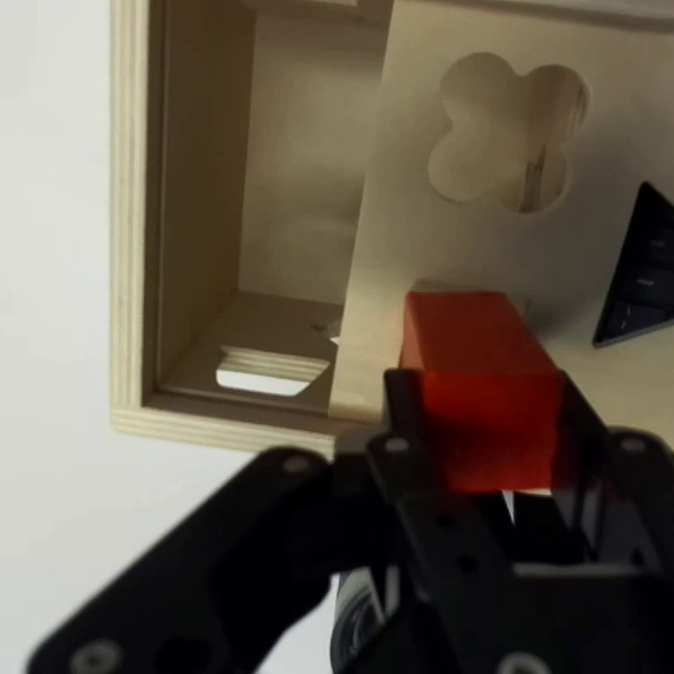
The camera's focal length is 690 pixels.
Prompt: Tell me the width of the red block in the real world. Measure in cm. Roughly is fine.
Response: 3

Prompt: Hey, which is nearer the camera, the pale wooden box at <286, 223> or the red block?
Response: red block

